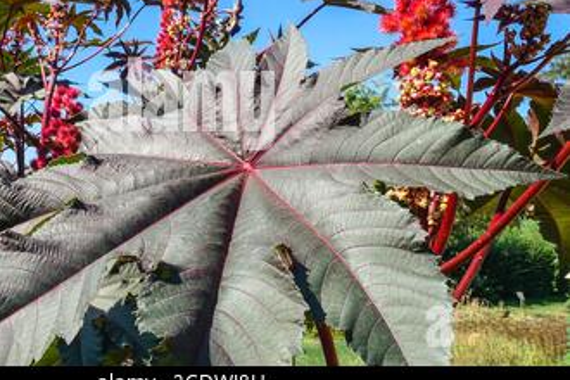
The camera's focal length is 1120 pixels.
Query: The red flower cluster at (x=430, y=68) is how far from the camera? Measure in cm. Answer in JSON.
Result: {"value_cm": 116}
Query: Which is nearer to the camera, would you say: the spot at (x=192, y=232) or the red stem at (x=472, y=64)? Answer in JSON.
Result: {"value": "spot at (x=192, y=232)"}
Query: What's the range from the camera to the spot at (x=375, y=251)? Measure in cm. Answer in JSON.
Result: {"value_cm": 95}
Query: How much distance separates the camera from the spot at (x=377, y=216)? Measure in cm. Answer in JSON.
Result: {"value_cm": 97}
